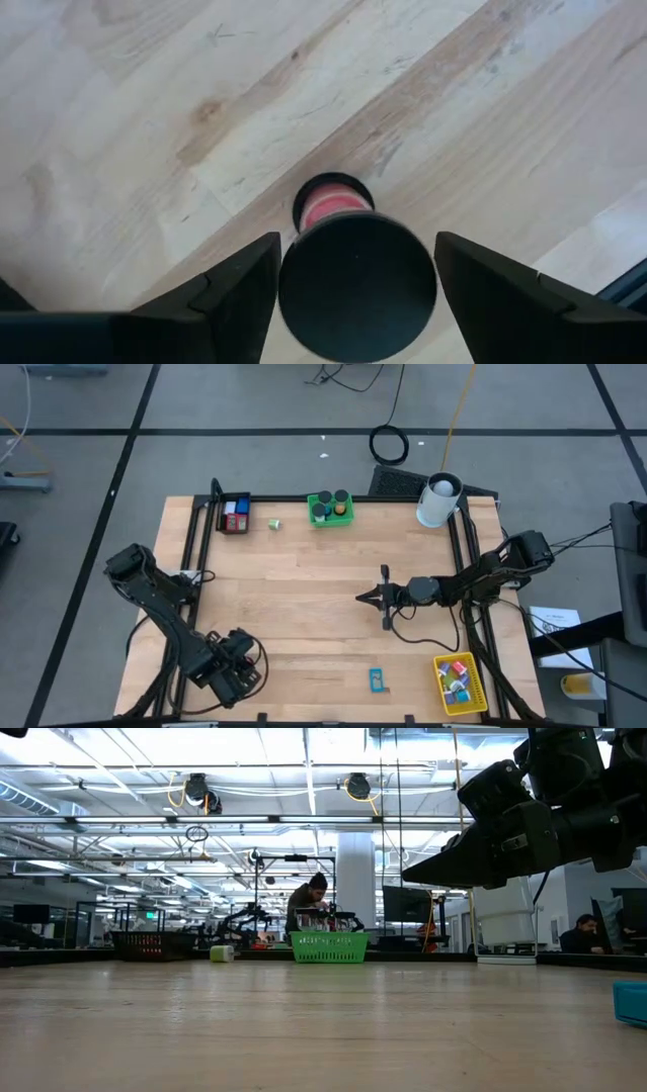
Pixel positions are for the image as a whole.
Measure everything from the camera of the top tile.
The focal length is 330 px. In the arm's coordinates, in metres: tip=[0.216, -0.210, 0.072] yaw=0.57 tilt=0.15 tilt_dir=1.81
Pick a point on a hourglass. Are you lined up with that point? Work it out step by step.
Hourglass: pixel (354, 273)
Spot straight below the gripper: (356, 242)
Offset right in the image ≈ -0.002 m
Offset up in the image ≈ -0.005 m
Image right, in the arm's axes = (cos(yaw), sin(yaw)) = (cos(0.57), sin(0.57)) = (0.842, 0.540)
Image up, in the arm's axes = (-sin(yaw), cos(yaw)) = (-0.540, 0.842)
Move = offset right × image right + offset up × image up = -0.002 × (0.842, 0.540) + (-0.005) × (-0.540, 0.842) = (0.001, -0.005) m
Target = tip + move = (0.216, -0.210) + (0.001, -0.005) = (0.217, -0.215) m
Length of the move = √(0.001² + (-0.005)²) = 0.005 m
Lined up (within 0.02 m)? 0.005 < 0.02, so yes
